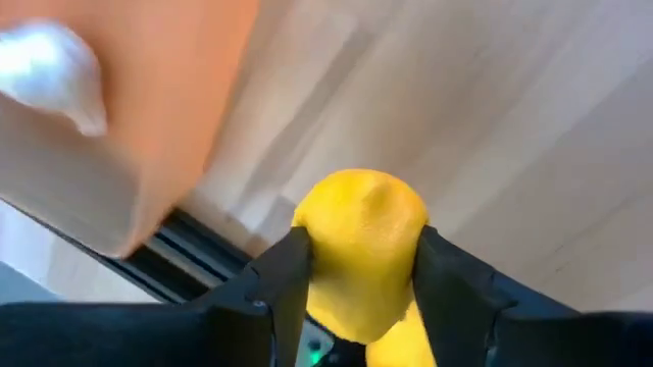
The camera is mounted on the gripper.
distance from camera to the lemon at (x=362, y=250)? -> The depth is 9.0 centimetres.
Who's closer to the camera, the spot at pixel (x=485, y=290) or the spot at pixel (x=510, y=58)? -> The spot at pixel (x=485, y=290), it seems.
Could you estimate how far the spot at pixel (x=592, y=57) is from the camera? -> It's about 13.8 centimetres away.
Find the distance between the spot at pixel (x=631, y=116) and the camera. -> Roughly 14.5 centimetres from the viewpoint.
